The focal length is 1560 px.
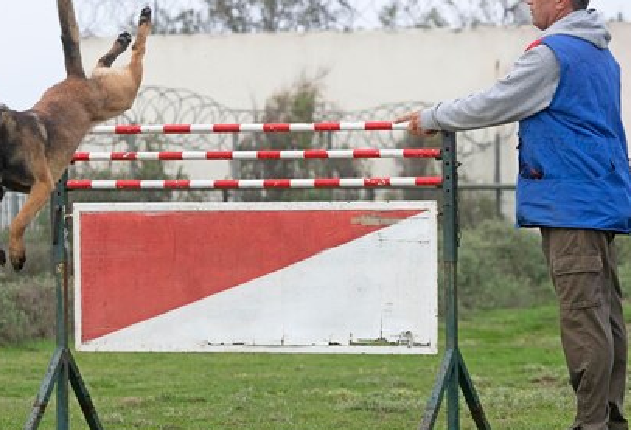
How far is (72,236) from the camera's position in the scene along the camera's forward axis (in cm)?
886

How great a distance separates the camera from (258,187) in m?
8.30

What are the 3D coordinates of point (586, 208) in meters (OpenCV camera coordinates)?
(1.33, -0.03, 7.71)

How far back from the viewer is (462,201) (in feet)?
73.1

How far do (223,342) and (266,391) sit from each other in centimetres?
285

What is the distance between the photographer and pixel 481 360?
1385cm

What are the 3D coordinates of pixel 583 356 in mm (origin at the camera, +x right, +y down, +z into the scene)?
(1344, 709, 7878)

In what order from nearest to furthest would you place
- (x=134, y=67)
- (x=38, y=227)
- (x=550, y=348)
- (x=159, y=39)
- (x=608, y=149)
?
(x=608, y=149) → (x=134, y=67) → (x=550, y=348) → (x=38, y=227) → (x=159, y=39)

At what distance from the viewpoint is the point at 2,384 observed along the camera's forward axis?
478 inches

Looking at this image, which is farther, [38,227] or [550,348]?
[38,227]

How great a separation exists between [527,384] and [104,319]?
4.30 m

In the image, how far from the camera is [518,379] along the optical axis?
12231mm

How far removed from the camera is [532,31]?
30114mm

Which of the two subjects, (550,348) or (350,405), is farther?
(550,348)

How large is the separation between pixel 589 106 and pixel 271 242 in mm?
1918

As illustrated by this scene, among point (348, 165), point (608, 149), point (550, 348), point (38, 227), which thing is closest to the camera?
point (608, 149)

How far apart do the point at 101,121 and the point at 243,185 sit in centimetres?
193

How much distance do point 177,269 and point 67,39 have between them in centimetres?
192

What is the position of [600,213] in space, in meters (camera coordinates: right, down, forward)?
(1.41, -0.01, 7.73)

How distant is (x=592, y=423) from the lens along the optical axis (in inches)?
310

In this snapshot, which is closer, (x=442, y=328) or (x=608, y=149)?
(x=608, y=149)

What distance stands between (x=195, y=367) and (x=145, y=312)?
496 centimetres

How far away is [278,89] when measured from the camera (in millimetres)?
30574
